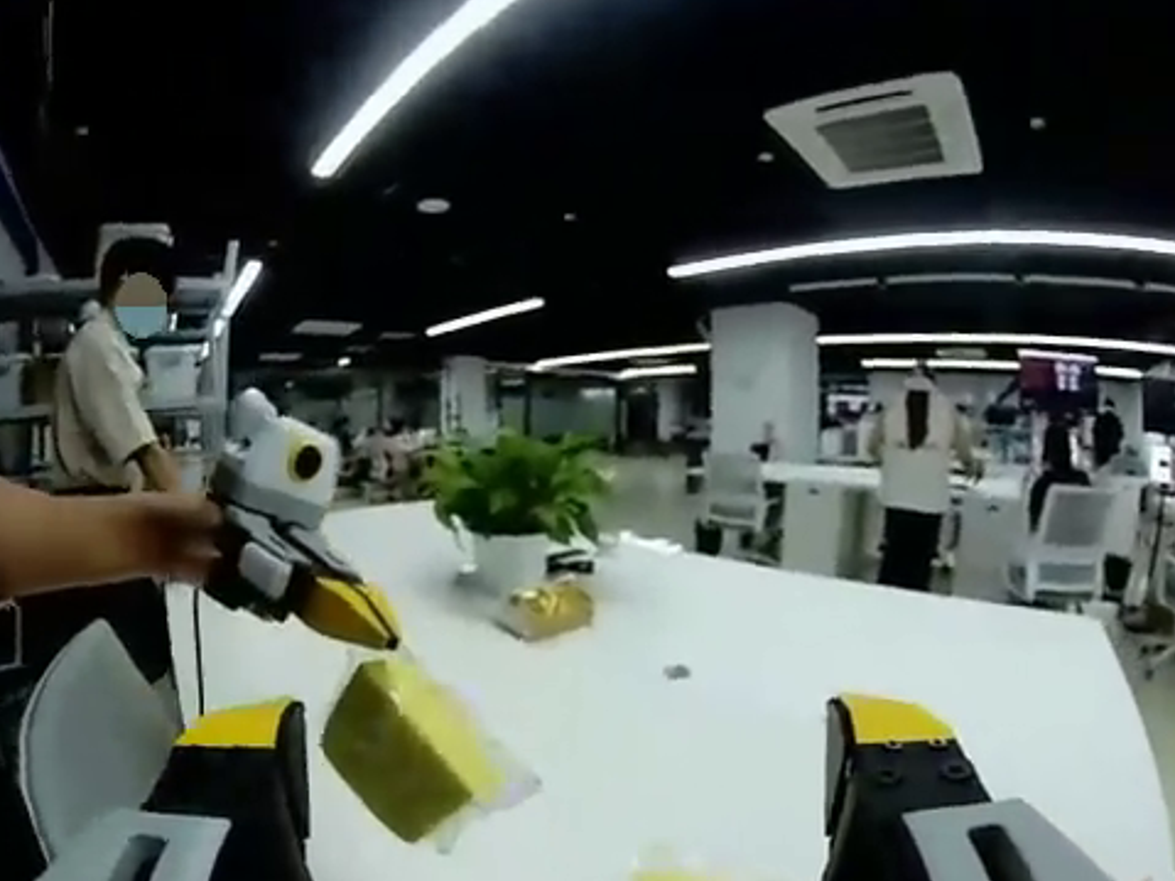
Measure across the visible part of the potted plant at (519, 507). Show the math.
Real span ≈ 31.3 cm
Endpoints: (452, 527), (606, 483)
Span in pixels = √((606 - 452)² + (527 - 483)²) = 160 px
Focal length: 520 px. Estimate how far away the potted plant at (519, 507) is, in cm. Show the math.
Distance = focal length × real span / span in pixels = 520 × 31.3 / 160 = 101.7 cm
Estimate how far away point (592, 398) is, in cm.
574.2
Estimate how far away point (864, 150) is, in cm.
185.0
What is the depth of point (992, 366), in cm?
432.1
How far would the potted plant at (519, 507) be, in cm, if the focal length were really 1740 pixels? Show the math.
Distance = focal length × real span / span in pixels = 1740 × 31.3 / 160 = 340.4 cm
